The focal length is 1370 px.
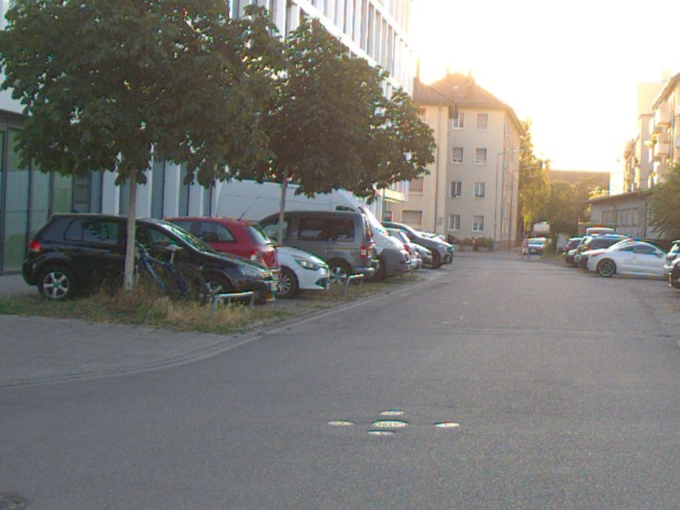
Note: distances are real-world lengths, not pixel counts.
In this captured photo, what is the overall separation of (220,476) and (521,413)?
363 cm

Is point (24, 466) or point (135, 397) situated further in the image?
point (135, 397)

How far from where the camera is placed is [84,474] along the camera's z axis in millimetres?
8444

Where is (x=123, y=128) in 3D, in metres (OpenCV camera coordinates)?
(-3.10, -1.74, 20.28)

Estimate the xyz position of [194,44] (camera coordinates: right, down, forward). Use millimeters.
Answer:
(-2218, -3076, 21356)

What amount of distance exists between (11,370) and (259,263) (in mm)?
9170

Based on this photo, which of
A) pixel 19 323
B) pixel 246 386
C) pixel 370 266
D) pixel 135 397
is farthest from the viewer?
pixel 370 266

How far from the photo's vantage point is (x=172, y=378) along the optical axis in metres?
14.0

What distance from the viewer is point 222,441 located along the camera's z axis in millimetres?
9820

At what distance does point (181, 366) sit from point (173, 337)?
3.29 meters

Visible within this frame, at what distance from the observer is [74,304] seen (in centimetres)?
2133

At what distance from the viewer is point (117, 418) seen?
11.0 metres

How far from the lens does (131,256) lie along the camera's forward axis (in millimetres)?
21423

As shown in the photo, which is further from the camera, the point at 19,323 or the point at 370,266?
the point at 370,266

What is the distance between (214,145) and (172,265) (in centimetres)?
244

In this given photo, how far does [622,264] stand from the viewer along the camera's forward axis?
50823 mm

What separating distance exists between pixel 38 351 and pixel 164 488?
27.7 feet

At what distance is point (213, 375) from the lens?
14.2 m

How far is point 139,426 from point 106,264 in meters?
13.1

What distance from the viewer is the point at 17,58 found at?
2184cm

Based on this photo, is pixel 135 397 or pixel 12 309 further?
pixel 12 309

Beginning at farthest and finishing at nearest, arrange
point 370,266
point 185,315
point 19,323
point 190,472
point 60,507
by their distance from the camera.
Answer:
1. point 370,266
2. point 185,315
3. point 19,323
4. point 190,472
5. point 60,507

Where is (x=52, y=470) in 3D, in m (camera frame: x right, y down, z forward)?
(-1.71, 1.24, 8.58)
